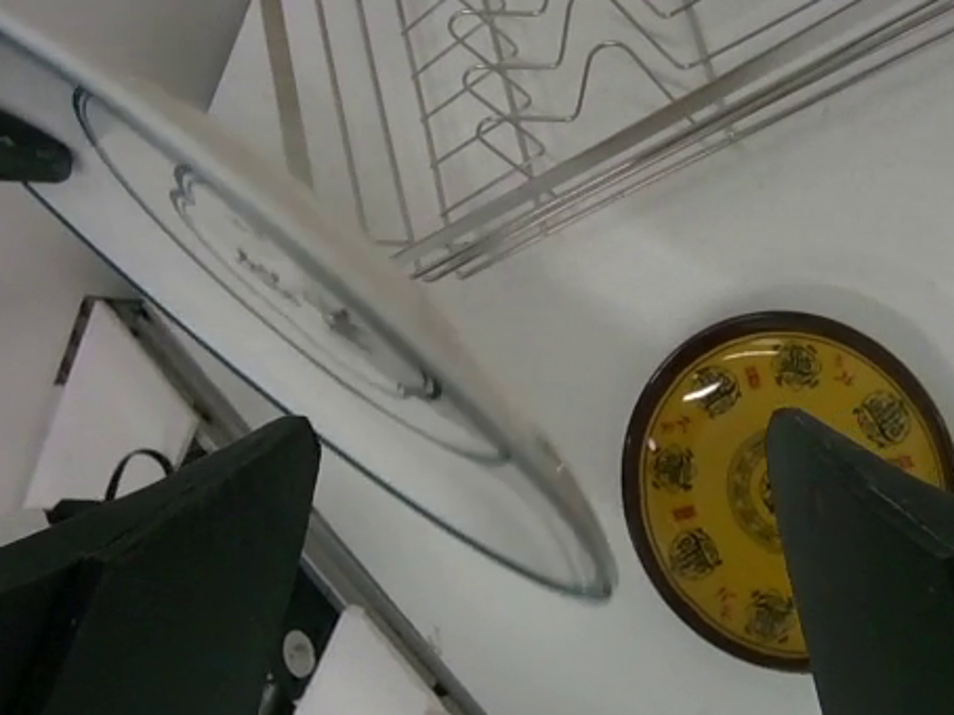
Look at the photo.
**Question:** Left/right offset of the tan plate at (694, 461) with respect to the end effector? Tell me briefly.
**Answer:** Probably 0.064 meters to the right.

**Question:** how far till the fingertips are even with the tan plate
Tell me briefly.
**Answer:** About 0.116 meters along the axis.

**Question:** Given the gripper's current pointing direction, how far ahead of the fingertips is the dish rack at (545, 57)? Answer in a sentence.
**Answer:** The dish rack is 0.320 meters ahead.

